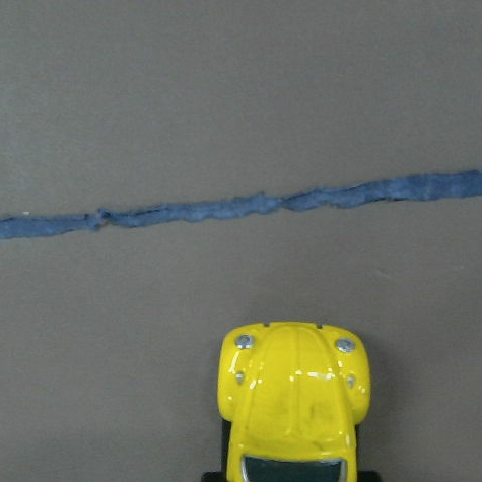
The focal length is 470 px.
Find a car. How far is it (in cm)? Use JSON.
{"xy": [294, 377], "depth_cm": 13.6}
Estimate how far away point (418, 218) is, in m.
0.166
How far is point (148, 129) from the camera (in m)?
0.171
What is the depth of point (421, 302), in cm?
16.7
